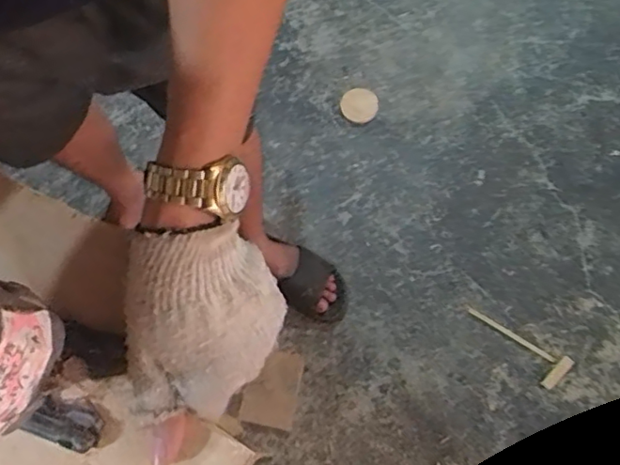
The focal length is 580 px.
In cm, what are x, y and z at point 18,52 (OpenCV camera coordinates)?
(-25.7, -15.9, 50.8)

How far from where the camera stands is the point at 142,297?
326 millimetres

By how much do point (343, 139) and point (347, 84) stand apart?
0.431 ft

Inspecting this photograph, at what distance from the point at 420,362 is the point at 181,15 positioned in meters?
0.927

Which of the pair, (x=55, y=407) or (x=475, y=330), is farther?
(x=475, y=330)

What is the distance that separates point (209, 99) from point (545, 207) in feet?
3.300

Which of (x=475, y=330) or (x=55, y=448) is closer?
(x=55, y=448)

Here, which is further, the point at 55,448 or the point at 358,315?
the point at 358,315

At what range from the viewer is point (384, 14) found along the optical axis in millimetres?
1337

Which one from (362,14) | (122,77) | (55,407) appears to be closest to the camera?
(55,407)

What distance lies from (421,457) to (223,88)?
3.066 ft

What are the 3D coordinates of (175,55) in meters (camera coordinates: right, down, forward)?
(-0.073, -0.096, 0.314)

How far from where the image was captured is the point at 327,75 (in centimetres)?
129.6

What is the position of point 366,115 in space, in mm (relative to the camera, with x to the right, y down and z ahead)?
(124, -255, 1259)

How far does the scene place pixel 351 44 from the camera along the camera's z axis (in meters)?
1.312

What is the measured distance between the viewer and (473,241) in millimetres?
1170

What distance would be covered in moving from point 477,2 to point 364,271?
689 millimetres

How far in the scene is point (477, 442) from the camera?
106.2 cm

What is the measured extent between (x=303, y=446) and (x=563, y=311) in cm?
55.6

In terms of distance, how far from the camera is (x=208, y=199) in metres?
0.320

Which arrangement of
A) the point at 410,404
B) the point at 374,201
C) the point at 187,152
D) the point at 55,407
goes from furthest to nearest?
the point at 374,201 > the point at 410,404 > the point at 55,407 > the point at 187,152

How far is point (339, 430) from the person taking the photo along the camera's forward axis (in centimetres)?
108.6

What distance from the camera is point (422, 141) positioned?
1.241 m
